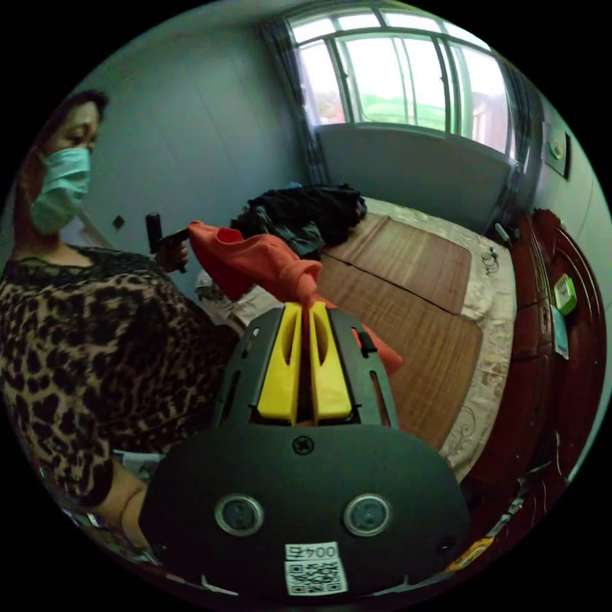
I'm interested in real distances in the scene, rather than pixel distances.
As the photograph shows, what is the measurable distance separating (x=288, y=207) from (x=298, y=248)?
0.996 ft

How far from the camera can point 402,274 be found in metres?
0.881

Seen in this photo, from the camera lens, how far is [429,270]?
0.852 meters

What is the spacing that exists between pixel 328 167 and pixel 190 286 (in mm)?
2254

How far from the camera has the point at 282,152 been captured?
1.658 meters

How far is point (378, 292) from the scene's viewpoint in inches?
33.87

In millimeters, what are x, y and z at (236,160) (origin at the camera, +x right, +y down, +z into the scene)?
(-729, -1527, 1358)

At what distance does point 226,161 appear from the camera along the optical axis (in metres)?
1.296

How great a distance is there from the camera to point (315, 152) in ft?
5.608

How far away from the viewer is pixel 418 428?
508 millimetres

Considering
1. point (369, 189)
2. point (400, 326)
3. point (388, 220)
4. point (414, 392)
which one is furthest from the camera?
point (369, 189)

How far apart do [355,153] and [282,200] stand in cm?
140.8

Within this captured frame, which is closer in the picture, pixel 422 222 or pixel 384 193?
pixel 422 222

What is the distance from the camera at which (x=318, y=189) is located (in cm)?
109.8

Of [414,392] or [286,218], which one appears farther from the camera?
[286,218]

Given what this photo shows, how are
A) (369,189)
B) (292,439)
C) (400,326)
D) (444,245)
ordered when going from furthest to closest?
(369,189), (444,245), (400,326), (292,439)

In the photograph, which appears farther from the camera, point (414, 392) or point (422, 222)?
point (422, 222)

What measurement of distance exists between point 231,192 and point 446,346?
2180 millimetres

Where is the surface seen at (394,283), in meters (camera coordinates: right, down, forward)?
(0.462, -0.138, 0.865)

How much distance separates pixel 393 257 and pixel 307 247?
1.687ft

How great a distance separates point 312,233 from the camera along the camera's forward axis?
3.295 feet

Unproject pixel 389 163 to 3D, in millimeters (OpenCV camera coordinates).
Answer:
(894, -1581, 1410)
